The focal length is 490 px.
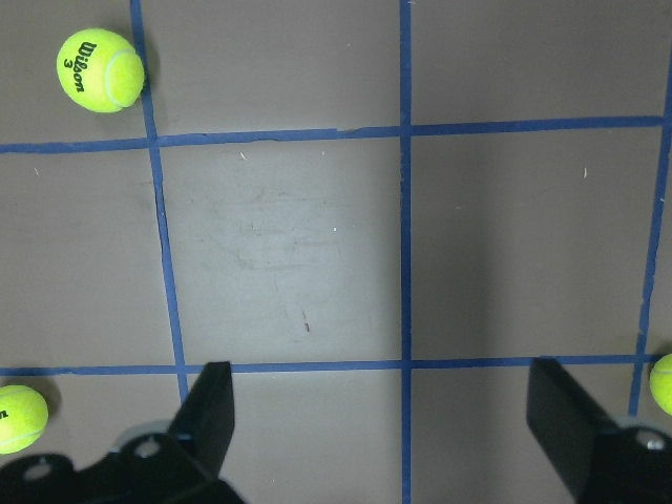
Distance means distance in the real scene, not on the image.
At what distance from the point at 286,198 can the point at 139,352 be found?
22.9 cm

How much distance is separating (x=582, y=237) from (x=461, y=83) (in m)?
0.188

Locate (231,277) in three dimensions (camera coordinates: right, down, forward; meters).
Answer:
(-0.113, 0.028, 0.493)

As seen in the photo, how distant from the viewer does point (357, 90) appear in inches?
17.51

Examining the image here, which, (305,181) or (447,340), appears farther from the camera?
(447,340)

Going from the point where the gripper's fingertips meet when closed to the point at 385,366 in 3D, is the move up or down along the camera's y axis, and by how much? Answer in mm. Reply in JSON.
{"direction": "down", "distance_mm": 83}

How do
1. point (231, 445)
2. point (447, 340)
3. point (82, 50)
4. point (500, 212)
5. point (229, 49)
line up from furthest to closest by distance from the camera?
point (231, 445) > point (447, 340) > point (500, 212) > point (229, 49) > point (82, 50)

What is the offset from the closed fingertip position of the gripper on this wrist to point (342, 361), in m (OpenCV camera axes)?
(-0.013, 0.078, 0.354)

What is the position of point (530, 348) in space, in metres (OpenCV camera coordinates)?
(0.191, 0.100, 0.503)

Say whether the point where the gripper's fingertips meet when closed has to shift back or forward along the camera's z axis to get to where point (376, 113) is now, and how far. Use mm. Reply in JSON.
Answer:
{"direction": "forward", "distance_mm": 290}

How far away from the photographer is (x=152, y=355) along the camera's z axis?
0.518 metres

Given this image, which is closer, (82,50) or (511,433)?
(82,50)

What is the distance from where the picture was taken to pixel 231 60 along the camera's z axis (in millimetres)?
441

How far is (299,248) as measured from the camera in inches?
19.04

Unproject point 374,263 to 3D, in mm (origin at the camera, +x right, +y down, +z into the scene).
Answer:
(29, 13, 485)

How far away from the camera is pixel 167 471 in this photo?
91 mm

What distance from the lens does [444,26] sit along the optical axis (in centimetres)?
42.9

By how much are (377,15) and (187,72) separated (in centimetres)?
17.8

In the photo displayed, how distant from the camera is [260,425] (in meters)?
0.535

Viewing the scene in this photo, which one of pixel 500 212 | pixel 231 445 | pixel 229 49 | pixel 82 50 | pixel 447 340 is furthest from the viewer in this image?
pixel 231 445

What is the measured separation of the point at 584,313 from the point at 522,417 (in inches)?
5.10

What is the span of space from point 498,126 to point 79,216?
0.410 meters

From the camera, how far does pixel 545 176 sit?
460 mm

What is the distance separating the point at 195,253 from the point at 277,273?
8.3 cm

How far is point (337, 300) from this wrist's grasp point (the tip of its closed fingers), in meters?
0.338

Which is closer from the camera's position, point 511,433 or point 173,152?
point 173,152

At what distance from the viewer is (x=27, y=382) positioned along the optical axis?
529 millimetres
